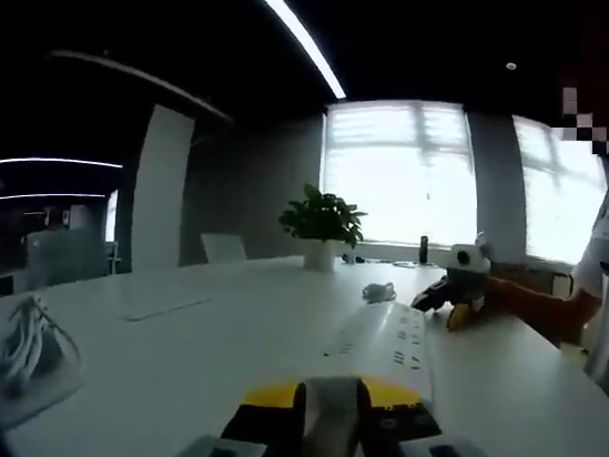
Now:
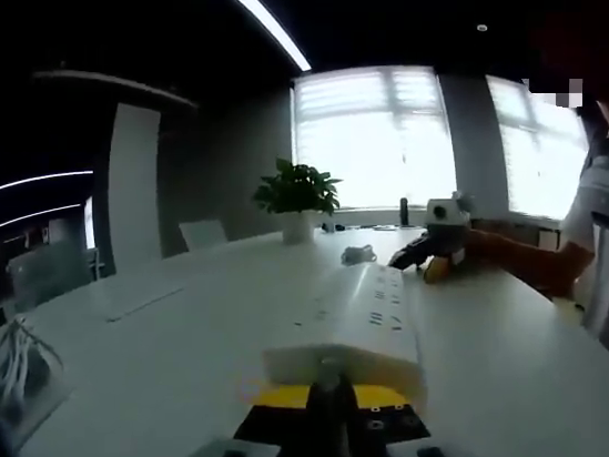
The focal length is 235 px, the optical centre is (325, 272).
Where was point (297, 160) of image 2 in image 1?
[324, 187]
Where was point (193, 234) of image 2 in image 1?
[214, 246]
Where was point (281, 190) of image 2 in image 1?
[307, 216]
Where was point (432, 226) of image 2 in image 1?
[453, 270]
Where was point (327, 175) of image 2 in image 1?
[354, 208]
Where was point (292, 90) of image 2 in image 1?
[325, 116]
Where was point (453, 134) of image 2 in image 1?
[477, 174]
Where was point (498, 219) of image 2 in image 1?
[515, 263]
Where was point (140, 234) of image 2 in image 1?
[160, 237]
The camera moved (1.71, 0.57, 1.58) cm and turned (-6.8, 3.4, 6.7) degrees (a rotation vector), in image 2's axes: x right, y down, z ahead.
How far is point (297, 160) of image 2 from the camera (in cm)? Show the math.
Match in image 1: (324, 187)
Lens distortion: too large to triangulate
Depth by eye ≈ 241.3 cm
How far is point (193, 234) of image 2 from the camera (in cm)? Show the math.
Match in image 1: (214, 246)
Lens distortion: too large to triangulate
Depth by eye ≈ 130.9 cm
